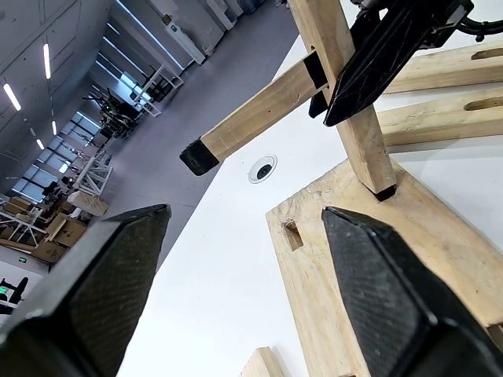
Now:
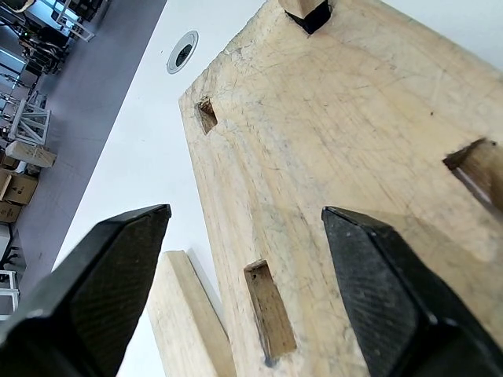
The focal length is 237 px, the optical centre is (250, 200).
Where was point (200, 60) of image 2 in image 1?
[279, 178]
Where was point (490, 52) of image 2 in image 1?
out of view
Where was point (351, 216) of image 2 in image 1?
on the gripper
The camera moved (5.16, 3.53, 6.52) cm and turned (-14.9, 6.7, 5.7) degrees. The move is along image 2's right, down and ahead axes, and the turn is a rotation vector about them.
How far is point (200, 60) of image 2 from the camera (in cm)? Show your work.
Same point in image 1: (279, 178)
Lens distortion: small
Without the rotation = (279, 178) rotated by (14.9, -6.7, -5.7) degrees = (246, 112)
Parallax in y = 112 − 60 = 52 px
Pixels from centre = 112 − 200 = -88 px
Depth = (focal length × move down − pixels from centre × move ahead) / parallax = (237 × 3.53 − (-88) × 6.52) / 52 = (836.61 − (-573.76)) / 52 = 1410.37 / 52 = 27.1 cm
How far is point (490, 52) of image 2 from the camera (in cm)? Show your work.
Same point in image 1: out of view, so can't triangulate
Depth ≈ 10.8 cm
